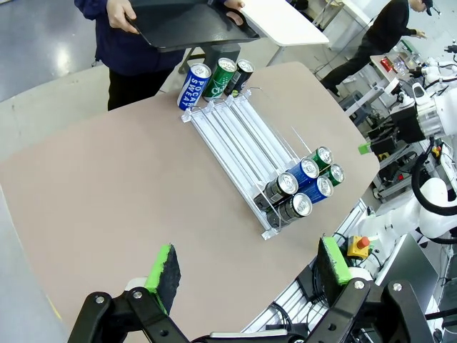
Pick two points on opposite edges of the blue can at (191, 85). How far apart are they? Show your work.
True size ≈ 5.0 cm
Opposite edges: (184, 82), (202, 91)
Size in pixels = √((202 - 184)² + (91 - 82)²) = 20 px
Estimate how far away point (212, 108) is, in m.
0.703
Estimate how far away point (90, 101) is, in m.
1.540
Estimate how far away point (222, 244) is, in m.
0.563
